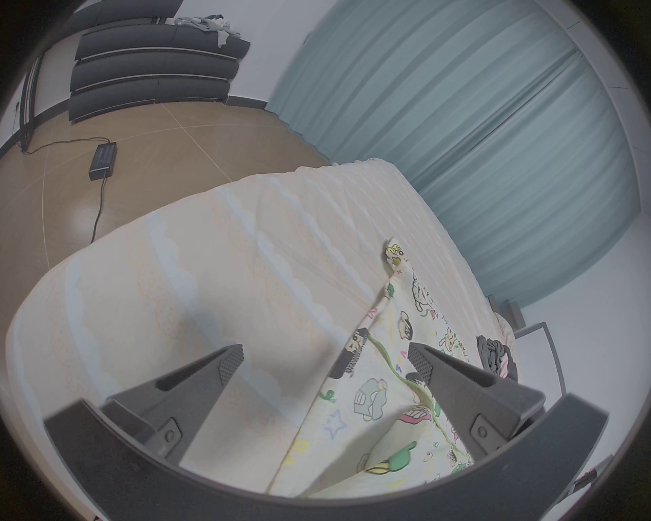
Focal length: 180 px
**is the surface at [313, 211] nearer to camera compared to the surface at [419, 197]
Answer yes or no.**
Yes.

**Please report the distance between the lens and the surface at [459, 167]. Answer in cm. Answer in a sentence.**
Relative to the camera, the surface at [459, 167] sits at a depth of 101.3 cm.

**How much farther from the viewer is the surface at [416, 162] than the surface at [324, 309]? Answer in cm. Answer in a sentence.**
The distance from the camera to the surface at [416, 162] minus the distance to the surface at [324, 309] comes out to 99.5 cm.

